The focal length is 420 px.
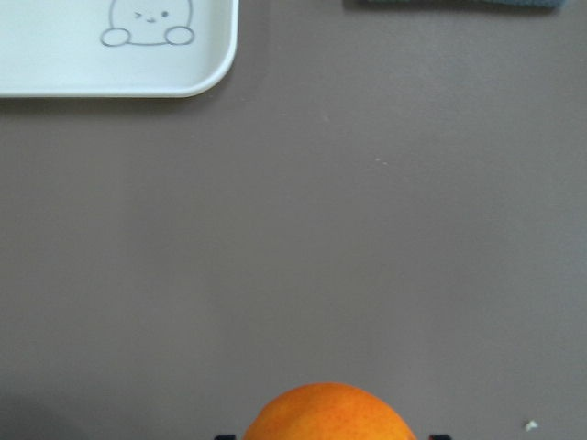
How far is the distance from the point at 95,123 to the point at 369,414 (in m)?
0.23

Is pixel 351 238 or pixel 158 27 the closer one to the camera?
pixel 351 238

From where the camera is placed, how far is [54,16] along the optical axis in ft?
0.90

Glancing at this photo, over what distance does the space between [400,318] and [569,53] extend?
0.18 metres

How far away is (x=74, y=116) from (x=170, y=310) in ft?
0.45

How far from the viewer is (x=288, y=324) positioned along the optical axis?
24.4 cm

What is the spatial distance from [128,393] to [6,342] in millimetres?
85

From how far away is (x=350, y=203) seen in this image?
0.806 feet

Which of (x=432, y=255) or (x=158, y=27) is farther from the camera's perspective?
(x=158, y=27)

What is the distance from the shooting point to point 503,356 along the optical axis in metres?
0.23

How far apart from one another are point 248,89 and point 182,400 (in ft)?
0.62

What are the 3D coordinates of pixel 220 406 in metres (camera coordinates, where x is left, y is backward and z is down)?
(0.043, -0.244, 0.108)

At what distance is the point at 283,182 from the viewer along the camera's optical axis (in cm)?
25.1

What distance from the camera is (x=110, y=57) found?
0.27 metres

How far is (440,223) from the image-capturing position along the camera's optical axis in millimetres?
239

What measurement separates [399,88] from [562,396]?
19.0 cm

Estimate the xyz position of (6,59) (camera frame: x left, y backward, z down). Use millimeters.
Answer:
(187, -274, -104)

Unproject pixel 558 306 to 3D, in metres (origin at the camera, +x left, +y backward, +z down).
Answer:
(-0.142, -0.228, 0.048)

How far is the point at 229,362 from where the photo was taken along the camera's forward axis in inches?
9.67

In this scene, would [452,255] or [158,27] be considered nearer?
[452,255]

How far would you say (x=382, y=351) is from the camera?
236mm
